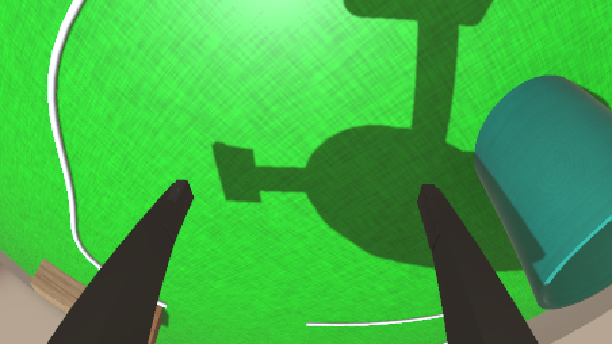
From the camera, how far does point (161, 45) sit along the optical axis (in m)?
0.119

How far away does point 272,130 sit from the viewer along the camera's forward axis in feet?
0.471

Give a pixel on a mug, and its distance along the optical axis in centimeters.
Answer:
[573,188], 7.2 centimeters

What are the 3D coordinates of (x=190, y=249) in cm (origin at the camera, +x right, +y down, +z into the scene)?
(-8.8, 6.0, 21.5)

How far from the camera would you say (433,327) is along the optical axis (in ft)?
0.936

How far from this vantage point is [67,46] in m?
0.119

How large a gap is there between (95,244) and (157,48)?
0.709 feet

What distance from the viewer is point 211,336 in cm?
34.3

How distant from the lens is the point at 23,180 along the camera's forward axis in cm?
19.6

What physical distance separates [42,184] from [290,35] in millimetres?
247

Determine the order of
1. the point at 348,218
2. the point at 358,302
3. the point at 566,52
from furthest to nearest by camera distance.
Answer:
the point at 358,302 > the point at 348,218 > the point at 566,52

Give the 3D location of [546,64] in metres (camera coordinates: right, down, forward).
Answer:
(0.115, -0.050, 0.106)

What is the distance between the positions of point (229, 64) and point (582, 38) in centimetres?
17.3

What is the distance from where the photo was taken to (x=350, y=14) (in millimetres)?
106

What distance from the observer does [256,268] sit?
0.221m

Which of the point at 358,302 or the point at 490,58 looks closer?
the point at 490,58

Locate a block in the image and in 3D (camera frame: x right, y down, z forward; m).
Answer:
[56, 286], at (-0.329, 0.155, 0.284)

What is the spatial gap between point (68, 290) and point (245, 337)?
24.4 centimetres
